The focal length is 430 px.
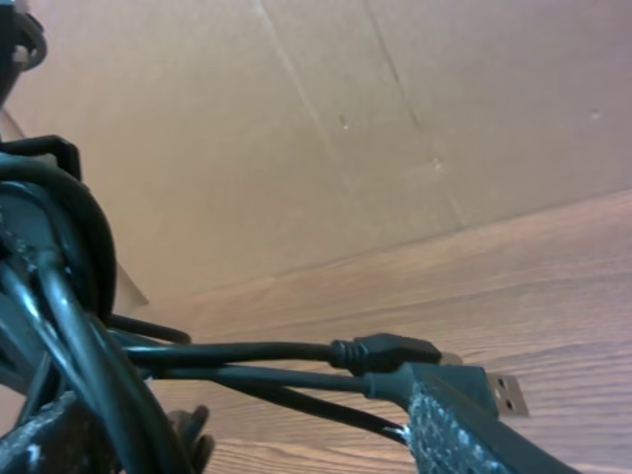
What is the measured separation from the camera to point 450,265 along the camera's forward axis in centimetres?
62.3

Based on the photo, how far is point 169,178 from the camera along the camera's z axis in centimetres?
83.2

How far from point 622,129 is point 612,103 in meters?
0.035

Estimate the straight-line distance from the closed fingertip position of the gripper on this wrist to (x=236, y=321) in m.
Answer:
0.713

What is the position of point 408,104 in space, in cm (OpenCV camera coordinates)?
(12.7, -18.4, 60.9)

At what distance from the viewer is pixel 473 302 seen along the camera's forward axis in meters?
0.537

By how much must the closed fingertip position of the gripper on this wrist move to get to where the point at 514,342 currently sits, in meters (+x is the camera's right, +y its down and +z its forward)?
(0.211, 0.074, 0.364)

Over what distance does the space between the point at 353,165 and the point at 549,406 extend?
421mm

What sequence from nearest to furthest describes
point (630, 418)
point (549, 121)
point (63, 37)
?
point (630, 418)
point (549, 121)
point (63, 37)

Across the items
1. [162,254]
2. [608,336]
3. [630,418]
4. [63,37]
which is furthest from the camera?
[162,254]

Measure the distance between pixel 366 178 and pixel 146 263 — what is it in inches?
24.01

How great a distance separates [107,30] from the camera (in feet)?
2.285

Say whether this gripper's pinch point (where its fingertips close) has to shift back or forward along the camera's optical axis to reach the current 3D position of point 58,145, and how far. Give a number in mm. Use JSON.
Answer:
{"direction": "forward", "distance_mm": 72}

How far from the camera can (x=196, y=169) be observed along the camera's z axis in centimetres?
79.5

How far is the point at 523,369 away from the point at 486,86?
1.143ft

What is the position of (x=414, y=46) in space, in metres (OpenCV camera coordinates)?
(0.126, -0.247, 0.567)

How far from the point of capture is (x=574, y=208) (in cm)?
59.8

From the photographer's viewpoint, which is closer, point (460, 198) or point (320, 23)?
point (320, 23)

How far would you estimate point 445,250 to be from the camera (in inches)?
25.84

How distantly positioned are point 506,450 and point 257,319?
711mm

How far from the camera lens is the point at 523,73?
54.6 centimetres

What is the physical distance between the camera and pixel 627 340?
0.406 metres

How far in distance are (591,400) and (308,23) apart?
0.536m

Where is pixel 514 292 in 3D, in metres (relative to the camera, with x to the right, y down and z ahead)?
(0.227, 0.065, 0.519)

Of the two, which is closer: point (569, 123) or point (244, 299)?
point (569, 123)

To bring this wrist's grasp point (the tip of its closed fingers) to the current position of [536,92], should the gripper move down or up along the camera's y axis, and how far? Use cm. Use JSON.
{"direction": "up", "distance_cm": 21.2}

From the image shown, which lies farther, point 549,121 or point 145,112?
point 145,112
